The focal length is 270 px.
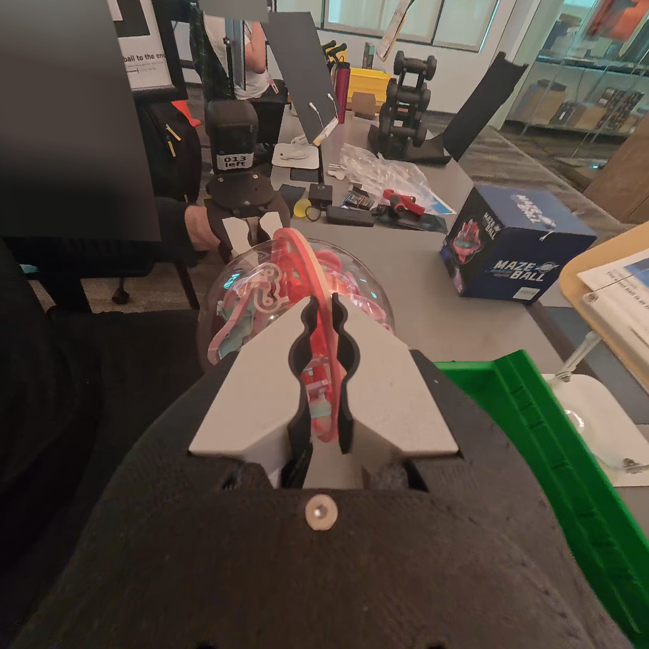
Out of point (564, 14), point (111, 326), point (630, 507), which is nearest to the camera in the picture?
point (630, 507)

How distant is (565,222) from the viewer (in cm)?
48.4

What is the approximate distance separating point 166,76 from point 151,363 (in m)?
0.55

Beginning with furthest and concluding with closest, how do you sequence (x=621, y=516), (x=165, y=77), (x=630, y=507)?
(x=165, y=77) > (x=630, y=507) > (x=621, y=516)

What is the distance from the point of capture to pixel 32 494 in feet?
0.88

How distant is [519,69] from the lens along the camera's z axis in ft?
3.31

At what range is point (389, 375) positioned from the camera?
8.5cm

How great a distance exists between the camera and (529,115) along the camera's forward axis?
4.08 metres

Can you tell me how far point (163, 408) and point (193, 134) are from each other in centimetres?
121.0

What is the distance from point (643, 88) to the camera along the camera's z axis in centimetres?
375.0

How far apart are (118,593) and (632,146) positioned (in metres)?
4.01

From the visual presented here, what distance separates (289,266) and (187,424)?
11.2 centimetres

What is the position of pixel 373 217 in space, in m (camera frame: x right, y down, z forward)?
(0.140, -0.309, 0.784)

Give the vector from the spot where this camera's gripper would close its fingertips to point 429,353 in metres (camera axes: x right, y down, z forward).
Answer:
(0.184, 0.065, 0.324)

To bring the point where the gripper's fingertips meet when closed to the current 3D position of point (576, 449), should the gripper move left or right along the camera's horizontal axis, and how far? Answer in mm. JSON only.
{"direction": "right", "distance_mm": 272}

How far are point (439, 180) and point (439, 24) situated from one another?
4.57 m

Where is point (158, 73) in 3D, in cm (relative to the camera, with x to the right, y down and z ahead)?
(-31.1, -47.1, 51.0)

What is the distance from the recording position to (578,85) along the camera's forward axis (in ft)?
12.54

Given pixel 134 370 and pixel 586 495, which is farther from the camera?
pixel 134 370

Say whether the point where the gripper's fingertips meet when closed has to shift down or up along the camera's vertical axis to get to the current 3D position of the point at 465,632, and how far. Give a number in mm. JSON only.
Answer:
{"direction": "down", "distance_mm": 57}

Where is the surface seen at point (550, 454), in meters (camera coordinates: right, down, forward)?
(0.266, 0.153, 0.320)

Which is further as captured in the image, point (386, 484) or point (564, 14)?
point (564, 14)

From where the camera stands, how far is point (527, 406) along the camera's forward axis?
1.154 feet

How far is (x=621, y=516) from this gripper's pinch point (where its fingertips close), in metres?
0.35

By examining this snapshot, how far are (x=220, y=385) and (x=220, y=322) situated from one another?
10.0 cm

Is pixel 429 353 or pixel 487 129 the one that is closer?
pixel 429 353

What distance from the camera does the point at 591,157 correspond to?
3738 millimetres
